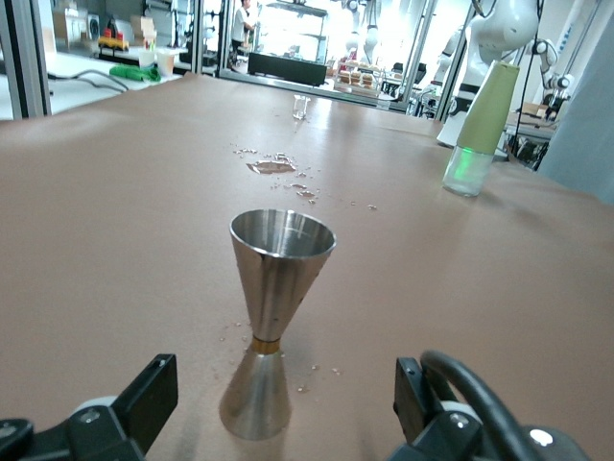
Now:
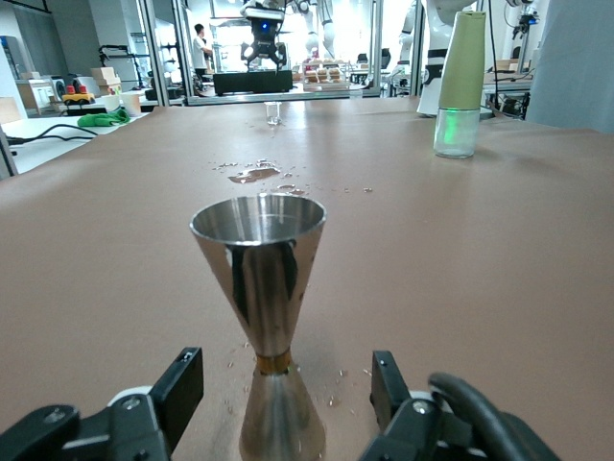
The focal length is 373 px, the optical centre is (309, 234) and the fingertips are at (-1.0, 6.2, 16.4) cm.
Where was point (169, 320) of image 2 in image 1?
[174, 288]
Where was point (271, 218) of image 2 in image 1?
[291, 231]
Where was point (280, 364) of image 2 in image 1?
[271, 348]
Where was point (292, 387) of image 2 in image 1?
[274, 369]
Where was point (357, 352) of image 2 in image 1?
[331, 353]
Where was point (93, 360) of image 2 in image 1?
[102, 309]
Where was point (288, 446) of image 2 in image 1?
[260, 414]
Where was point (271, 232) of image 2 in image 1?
[288, 243]
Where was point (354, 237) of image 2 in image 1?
[350, 250]
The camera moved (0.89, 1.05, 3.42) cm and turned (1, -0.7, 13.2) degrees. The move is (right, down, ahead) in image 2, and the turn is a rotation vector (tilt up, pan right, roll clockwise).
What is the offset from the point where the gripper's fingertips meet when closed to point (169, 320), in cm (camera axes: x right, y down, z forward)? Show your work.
In image 1: (174, 288)
Lens distortion: small
With the camera's turn undone = (174, 288) rotated by (-1, 0.7, -13.2) degrees = (195, 323)
Disparity in x = 195 - 169 = 26 px
Pixels from centre = 195 - 309 = -114 px
Depth = (focal length * move right - pixels from centre * move ahead) / disparity = (373 * 0.89 - (-114) * 3.42) / 26 = (331.97 - (-389.88)) / 26 = 721.85 / 26 = 27.8 cm
Right of the camera ≈ -10.6 cm
Down from the camera ≈ 6.4 cm
Offset = (right, down, depth) - fingertips = (-10.6, 6.4, 27.8) - (-1.0, 6.2, 16.4) = (-9.6, 0.2, 11.4) cm
Is that point where the fingertips would close? no
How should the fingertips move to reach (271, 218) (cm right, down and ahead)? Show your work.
In image 1: (291, 231)
Lens distortion: small
With the camera's turn undone = (291, 231) rotated by (-1, 0.7, -13.2) degrees = (296, 241)
Disparity in x = 296 - 271 = 25 px
Pixels from centre = 296 - 309 = -13 px
Depth = (focal length * move right - pixels from centre * move ahead) / disparity = (373 * 0.89 - (-13) * 3.42) / 25 = (331.97 - (-44.46)) / 25 = 376.43 / 25 = 15.1 cm
Right of the camera = (x - centre x) * depth / focal length = (271 - 309) * 15.1 / 373 = -1.5 cm
Down from the camera = (y - centre y) * depth / focal length = (218 - 234) * 15.1 / 373 = -0.6 cm
Offset = (right, down, depth) - fingertips = (-1.5, -0.6, 15.1) - (-1.0, 6.2, 16.4) = (-0.5, -6.8, -1.3) cm
Is that point where the fingertips would close? no
